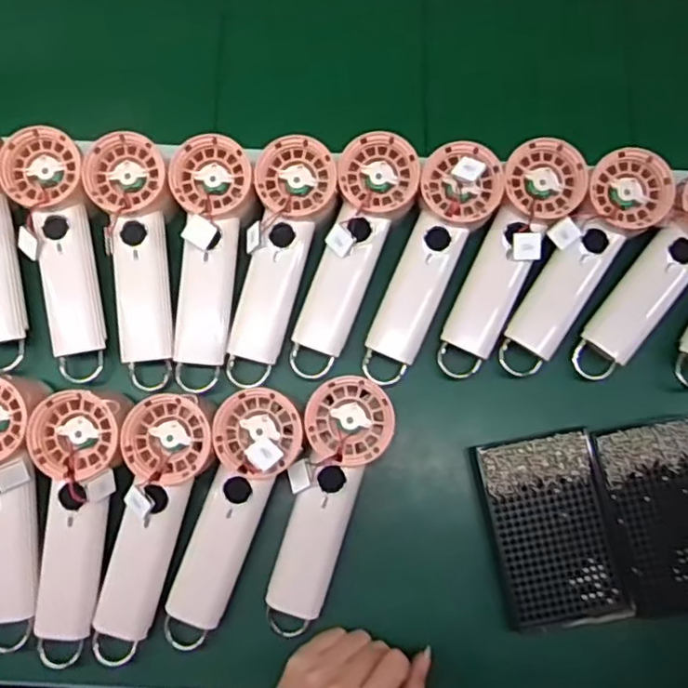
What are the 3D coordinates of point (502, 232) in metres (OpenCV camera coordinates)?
(0.125, -0.088, 0.506)

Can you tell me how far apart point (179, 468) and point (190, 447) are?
0.052ft

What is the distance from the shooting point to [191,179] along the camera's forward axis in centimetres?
50.1

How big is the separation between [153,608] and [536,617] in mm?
277

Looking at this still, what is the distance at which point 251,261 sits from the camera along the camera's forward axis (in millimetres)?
509

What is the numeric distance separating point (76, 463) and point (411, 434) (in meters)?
0.250

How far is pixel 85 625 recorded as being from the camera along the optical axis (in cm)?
45.7

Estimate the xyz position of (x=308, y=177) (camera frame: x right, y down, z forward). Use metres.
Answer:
(-0.028, -0.130, 0.501)

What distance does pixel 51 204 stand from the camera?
0.498 meters

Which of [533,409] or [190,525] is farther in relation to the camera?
[533,409]

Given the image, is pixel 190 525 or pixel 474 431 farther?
pixel 474 431

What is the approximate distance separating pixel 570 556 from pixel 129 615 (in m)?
0.324

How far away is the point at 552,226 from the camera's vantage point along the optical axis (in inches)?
19.83

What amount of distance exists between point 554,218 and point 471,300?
88 mm

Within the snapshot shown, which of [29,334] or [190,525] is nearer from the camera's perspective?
[190,525]

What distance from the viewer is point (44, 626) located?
458mm

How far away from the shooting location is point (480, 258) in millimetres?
515

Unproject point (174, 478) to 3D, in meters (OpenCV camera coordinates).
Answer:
(-0.118, 0.093, 0.446)

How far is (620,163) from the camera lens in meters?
0.502

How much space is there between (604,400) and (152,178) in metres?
0.397

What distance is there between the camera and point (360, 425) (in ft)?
1.508
